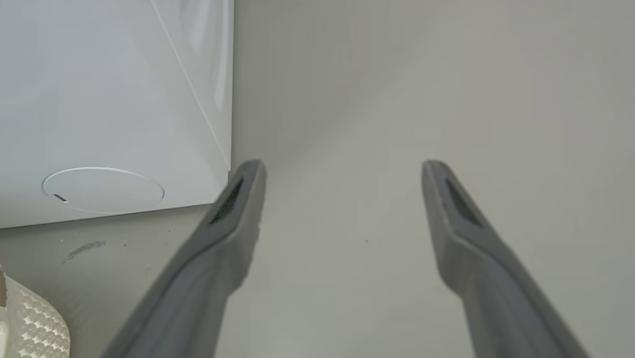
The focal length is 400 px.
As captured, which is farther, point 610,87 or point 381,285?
point 610,87

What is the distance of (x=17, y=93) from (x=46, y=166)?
0.347 ft

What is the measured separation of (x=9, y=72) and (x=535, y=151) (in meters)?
0.565

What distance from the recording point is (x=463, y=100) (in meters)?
0.572

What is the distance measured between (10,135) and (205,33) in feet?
0.759

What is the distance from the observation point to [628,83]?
22.09 inches

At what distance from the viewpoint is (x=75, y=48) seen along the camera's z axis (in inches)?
10.27

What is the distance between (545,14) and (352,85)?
0.373 m

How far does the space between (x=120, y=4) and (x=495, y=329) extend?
0.272 m

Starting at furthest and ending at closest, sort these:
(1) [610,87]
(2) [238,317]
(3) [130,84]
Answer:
1. (1) [610,87]
2. (2) [238,317]
3. (3) [130,84]

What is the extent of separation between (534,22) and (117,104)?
0.655 meters

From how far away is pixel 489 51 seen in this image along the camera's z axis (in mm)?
615

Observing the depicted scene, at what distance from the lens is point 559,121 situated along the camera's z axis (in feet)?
1.768

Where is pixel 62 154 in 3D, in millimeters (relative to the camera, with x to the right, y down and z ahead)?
(-231, -22, 364)

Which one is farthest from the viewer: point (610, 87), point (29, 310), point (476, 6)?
point (476, 6)

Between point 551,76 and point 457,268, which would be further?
point 551,76

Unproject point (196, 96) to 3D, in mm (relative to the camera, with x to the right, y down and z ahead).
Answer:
(-122, -83, 399)

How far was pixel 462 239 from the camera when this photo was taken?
8.4cm

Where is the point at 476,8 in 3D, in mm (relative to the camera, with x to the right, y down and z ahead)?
(282, -302, 667)

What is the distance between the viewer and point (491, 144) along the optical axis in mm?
530

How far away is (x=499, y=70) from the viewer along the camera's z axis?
1.945ft

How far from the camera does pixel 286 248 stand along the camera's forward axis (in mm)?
484

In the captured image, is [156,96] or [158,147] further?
[158,147]
